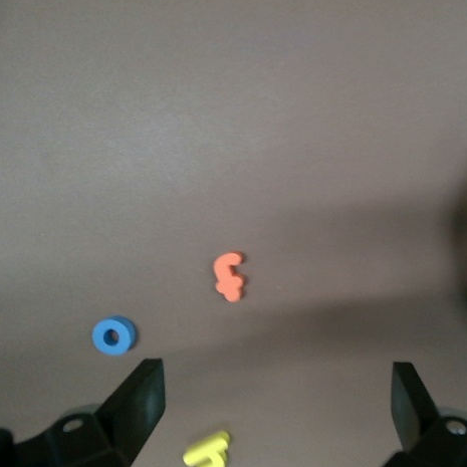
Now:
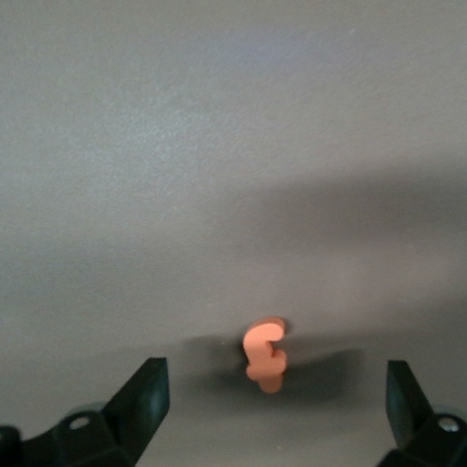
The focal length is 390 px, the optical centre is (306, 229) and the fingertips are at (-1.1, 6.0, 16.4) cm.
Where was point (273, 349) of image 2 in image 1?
[234, 271]
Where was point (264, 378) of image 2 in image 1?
[228, 290]
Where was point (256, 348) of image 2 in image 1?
[222, 271]
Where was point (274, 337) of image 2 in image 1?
[234, 263]
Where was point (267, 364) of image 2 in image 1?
[230, 281]
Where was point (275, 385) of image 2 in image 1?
[236, 295]
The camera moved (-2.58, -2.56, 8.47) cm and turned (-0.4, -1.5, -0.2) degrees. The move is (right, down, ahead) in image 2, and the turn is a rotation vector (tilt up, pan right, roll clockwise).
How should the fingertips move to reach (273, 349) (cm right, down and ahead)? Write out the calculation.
Same point in image 1: (234, 271)
Lens distortion: small
Without the rotation = (234, 271) rotated by (0.4, 1.5, 0.2) degrees = (244, 268)
Shift in y = 268 - 349 = -81 px
Pixels from centre = 268 - 229 = 39 px
Depth = (focal length · move down - pixels from centre · move ahead) / shift = (390 · (-2.56) - 39 · 8.47) / (-81) = (-998.4 - 330.33) / (-81) = -1328.73 / (-81) = 16.4 cm
Right of the camera = (x - centre x) · depth / focal length = (273 - 306) · 16.4 / 390 = -1.4 cm
Down from the camera = (y - centre y) · depth / focal length = (349 - 229) · 16.4 / 390 = 5.0 cm
From the fingertips = (right, down, depth) - fingertips = (-1.4, 5.0, 16.4) - (-1.1, 6.0, 16.4) = (-0.3, -1.0, 0.0) cm
Between the fingers? yes
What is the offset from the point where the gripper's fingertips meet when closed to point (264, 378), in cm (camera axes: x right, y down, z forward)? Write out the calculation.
Same point in image 1: (228, 290)
Lens distortion: small
Without the rotation = (228, 290) rotated by (0.4, 1.5, 0.2) degrees = (238, 287)
Shift in y = 287 - 378 = -91 px
Pixels from centre = 287 - 229 = 58 px
Depth = (focal length · move down - pixels from centre · move ahead) / shift = (390 · (-2.56) - 58 · 8.47) / (-91) = (-998.4 - 491.26) / (-91) = -1489.66 / (-91) = 16.4 cm
Right of the camera = (x - centre x) · depth / focal length = (264 - 306) · 16.4 / 390 = -1.8 cm
Down from the camera = (y - centre y) · depth / focal length = (378 - 229) · 16.4 / 390 = 6.3 cm
From the fingertips = (right, down, depth) - fingertips = (-1.8, 6.3, 16.4) - (-1.1, 6.0, 16.4) = (-0.7, 0.3, 0.0) cm
Between the fingers? yes
